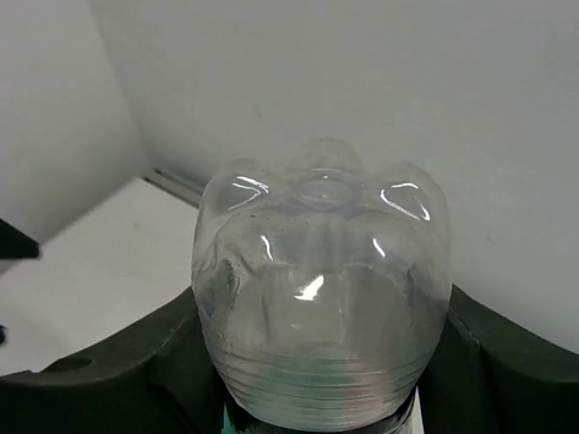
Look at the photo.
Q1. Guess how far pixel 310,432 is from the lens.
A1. 10.3 centimeters

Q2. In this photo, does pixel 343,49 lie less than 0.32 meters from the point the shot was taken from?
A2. no

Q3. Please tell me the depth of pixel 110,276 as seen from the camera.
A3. 81.7 centimeters

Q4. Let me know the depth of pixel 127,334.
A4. 9.5 centimeters

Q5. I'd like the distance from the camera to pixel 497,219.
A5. 57.2 centimeters

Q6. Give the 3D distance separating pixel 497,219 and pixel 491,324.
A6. 52.7 centimeters

